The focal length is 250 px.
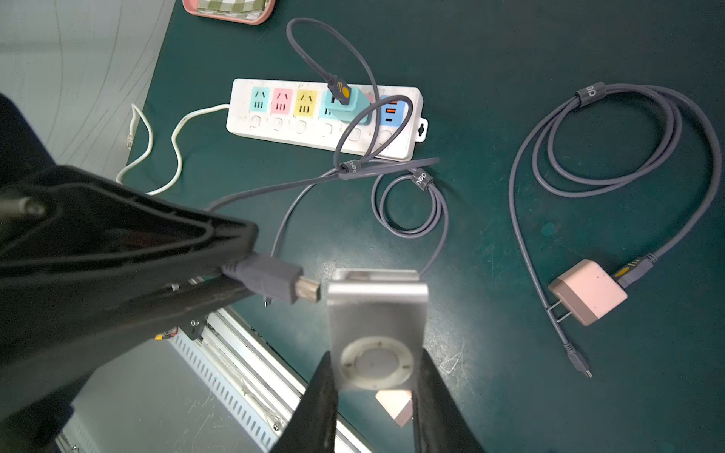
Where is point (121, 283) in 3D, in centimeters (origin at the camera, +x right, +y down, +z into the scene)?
(-6.7, 1.6, 6.7)

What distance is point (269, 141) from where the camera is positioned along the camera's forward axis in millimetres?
416

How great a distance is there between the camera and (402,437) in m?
0.320

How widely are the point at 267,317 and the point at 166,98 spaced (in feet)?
1.549

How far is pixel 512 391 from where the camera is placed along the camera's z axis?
279 mm

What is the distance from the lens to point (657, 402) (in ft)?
0.773

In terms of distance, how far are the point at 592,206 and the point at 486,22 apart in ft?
0.757

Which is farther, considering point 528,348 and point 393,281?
point 528,348

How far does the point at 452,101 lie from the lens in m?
0.314

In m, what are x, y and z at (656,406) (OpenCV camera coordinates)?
(0.265, 0.162, 0.236)

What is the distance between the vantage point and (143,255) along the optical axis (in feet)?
0.234

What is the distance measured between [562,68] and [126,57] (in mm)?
749

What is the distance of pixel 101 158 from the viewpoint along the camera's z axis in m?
0.546

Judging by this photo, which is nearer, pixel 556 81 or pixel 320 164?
pixel 556 81

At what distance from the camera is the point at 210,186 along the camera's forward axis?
46.2 centimetres

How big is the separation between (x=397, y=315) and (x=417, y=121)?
27.7 cm

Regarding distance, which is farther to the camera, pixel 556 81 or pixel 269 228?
pixel 269 228

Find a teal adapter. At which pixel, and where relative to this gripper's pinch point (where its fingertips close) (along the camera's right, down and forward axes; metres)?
(353, 111), offset (-0.023, -0.175, 0.215)
